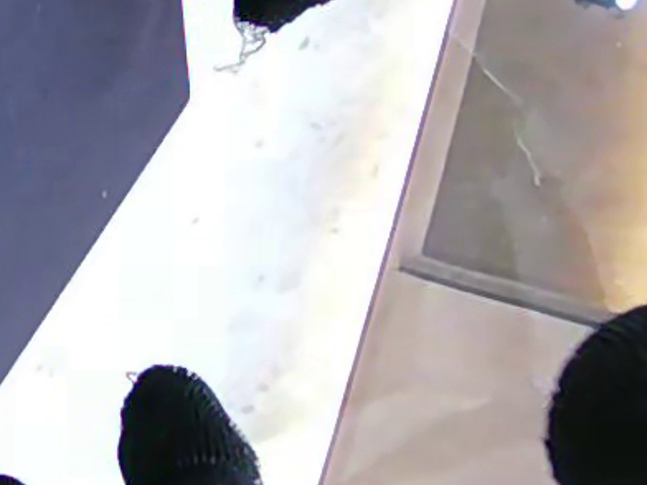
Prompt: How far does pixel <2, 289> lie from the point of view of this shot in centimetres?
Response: Approximately 20.5 cm.

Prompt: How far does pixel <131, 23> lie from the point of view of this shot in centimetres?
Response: Approximately 20.7 cm.

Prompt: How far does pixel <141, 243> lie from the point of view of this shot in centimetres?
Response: Approximately 48.7 cm.

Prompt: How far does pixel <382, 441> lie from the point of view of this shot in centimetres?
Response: Approximately 45.5 cm.

